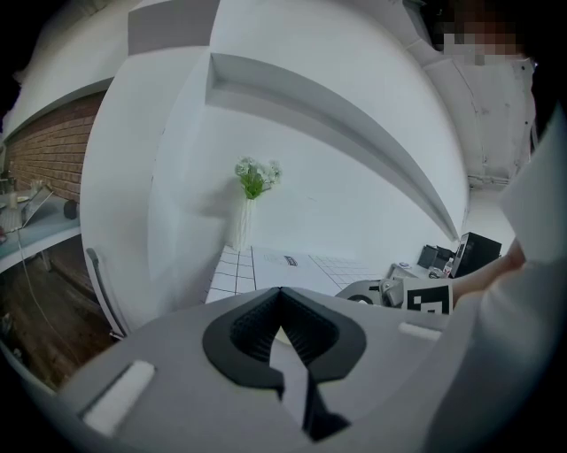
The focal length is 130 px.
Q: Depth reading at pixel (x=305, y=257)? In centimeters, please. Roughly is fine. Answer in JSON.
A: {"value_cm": 62}
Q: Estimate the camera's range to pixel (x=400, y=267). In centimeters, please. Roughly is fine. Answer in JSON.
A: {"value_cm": 87}
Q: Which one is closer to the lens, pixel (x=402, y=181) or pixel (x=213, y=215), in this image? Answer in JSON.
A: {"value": "pixel (x=213, y=215)"}
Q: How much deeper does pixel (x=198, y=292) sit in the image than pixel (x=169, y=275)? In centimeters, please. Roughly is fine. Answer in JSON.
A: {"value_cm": 10}
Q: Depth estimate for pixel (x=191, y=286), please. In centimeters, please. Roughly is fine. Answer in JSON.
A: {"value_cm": 57}
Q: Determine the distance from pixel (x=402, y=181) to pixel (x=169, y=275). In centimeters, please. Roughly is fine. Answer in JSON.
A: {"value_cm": 150}
